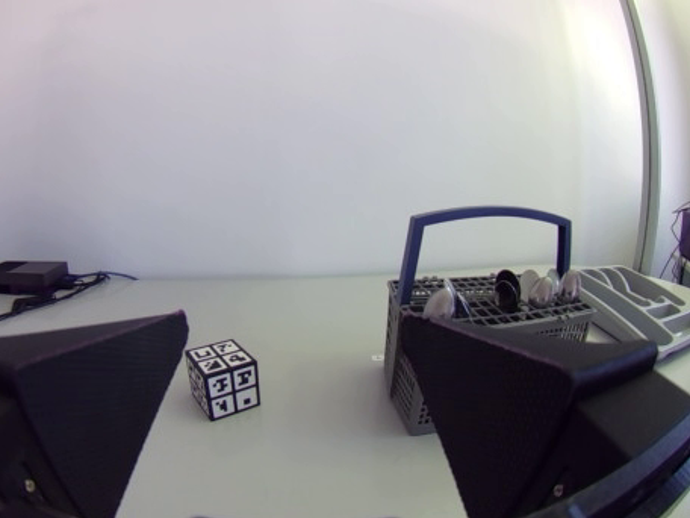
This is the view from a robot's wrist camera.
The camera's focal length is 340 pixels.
Tell me how much more distant the surface at (368, 49) is than the surface at (301, 499). Reply in plain English.
Measured from the camera, the surface at (368, 49) sits behind the surface at (301, 499) by 47.9cm.

Please compare the surface at (418, 31) and the basket at pixel (413, 409) and say which is nearer to the camera. Reply in plain English.
Of the surface at (418, 31) and the basket at pixel (413, 409), the one in front from the camera's view is the basket at pixel (413, 409).

What depth does the camera see the surface at (38, 283) at? Reply in plain English.
The surface at (38, 283) has a depth from the camera of 53.0cm.

How much is the distance from the surface at (261, 347) to the basket at pixel (413, 409)? Reply in plain English.
The vector from the surface at (261, 347) to the basket at pixel (413, 409) has a length of 25.3cm.

Does the gap between the lens and the surface at (118, 144) exceed 93cm?
No.

Is the surface at (261, 347) in excess of 110cm from the lens?
No.

